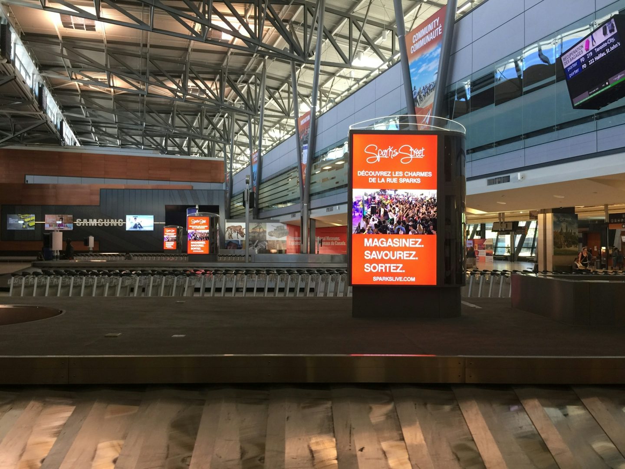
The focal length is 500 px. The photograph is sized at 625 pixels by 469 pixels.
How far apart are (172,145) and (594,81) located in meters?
60.3

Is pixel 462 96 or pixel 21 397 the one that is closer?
pixel 21 397

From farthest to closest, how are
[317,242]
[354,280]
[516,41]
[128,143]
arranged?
[128,143], [317,242], [516,41], [354,280]

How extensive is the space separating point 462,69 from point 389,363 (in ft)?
54.3

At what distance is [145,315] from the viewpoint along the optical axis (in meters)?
5.93

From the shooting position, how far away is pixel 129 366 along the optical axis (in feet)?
11.9

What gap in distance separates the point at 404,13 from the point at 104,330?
92.4ft

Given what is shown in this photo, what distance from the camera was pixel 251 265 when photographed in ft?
55.5

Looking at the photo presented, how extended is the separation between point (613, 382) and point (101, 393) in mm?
3727

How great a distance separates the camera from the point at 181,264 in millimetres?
17109

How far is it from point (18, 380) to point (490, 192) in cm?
1623

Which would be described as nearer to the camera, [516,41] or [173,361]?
[173,361]

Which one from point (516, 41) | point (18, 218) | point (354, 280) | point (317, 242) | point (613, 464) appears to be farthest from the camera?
point (317, 242)

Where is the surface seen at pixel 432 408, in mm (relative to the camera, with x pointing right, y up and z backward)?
(849, -1237, -3557)

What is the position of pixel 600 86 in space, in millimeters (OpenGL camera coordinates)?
(5472, 2812, -9508)

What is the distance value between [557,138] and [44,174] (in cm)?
3174

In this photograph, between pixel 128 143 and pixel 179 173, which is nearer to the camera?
pixel 179 173

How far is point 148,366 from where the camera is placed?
11.9 feet

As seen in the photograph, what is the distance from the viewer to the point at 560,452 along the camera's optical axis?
3.24 meters

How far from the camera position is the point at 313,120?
1118 inches

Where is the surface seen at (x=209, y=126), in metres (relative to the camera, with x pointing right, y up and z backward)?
(-11.46, 12.04, -55.94)

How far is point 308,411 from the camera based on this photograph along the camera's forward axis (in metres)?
3.52

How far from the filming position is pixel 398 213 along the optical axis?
5996 mm
